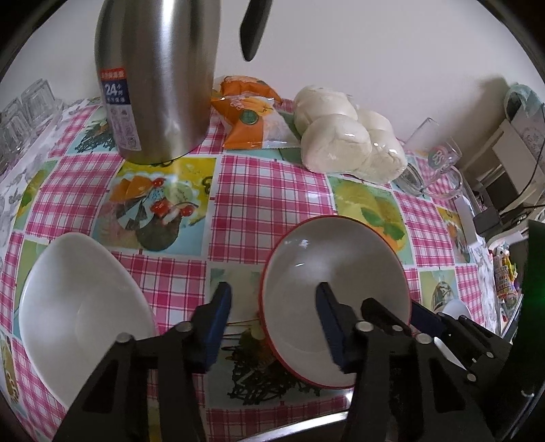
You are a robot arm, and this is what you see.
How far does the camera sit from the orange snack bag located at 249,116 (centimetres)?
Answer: 20.0 cm
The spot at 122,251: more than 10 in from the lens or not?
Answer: nope
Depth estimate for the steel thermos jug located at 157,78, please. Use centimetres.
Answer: 11.7 cm
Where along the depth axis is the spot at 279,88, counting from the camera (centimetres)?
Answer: 31.4 cm
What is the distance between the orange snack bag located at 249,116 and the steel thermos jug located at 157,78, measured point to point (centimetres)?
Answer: 10.9 cm
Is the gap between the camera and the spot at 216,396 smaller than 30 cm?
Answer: yep
